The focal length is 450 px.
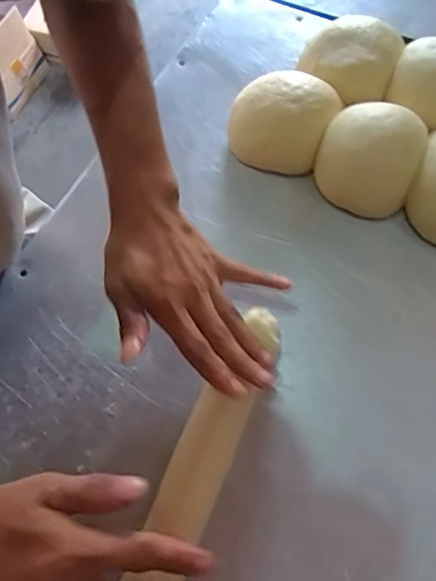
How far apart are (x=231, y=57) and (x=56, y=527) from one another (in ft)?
1.56

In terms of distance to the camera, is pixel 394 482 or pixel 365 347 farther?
pixel 365 347

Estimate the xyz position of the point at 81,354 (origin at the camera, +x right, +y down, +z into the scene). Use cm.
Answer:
(-11.5, 5.1, 41.4)

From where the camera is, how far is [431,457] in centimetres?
35.7

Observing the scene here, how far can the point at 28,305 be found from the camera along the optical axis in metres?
0.44

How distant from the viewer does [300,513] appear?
0.35 meters

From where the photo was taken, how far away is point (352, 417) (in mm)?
374

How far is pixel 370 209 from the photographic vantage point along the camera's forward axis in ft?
1.34

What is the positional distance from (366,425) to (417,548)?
0.08 metres

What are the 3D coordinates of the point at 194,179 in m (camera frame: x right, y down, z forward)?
(-0.024, -0.117, 0.458)

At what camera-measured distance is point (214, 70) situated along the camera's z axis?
1.645ft

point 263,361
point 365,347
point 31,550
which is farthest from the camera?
point 365,347

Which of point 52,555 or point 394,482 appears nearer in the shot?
point 52,555

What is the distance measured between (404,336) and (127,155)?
0.28 meters

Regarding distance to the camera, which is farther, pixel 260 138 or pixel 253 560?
pixel 260 138

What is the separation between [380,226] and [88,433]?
1.014 ft

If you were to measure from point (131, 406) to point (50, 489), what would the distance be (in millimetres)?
103

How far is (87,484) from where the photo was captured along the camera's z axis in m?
0.30

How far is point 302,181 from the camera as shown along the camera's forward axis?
1.440ft

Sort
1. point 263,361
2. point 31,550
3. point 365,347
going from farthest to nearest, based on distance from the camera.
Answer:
point 365,347
point 263,361
point 31,550

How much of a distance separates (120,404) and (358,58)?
15.64 inches

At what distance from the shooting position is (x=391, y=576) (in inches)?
13.29

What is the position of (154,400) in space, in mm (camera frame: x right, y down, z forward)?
(-49, 85, 394)
